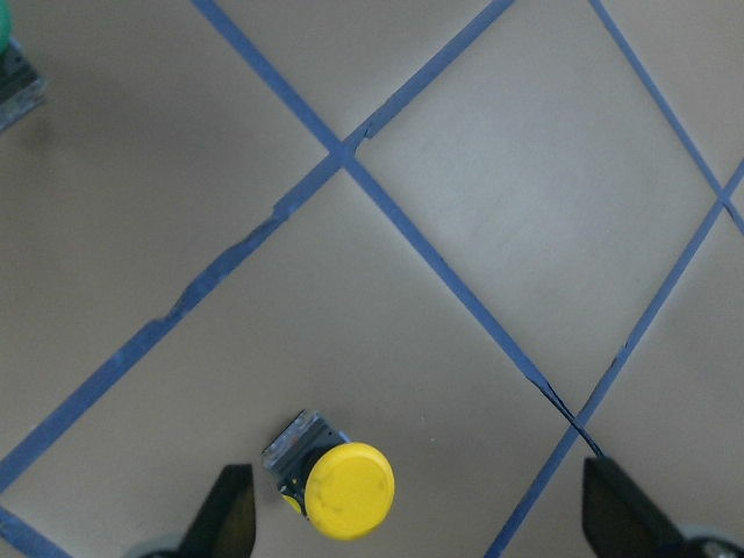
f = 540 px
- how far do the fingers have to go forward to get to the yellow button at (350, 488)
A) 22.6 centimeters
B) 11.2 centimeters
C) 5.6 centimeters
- C)
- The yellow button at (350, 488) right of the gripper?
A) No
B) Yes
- A)
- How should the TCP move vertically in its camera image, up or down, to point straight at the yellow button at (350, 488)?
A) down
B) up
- A)
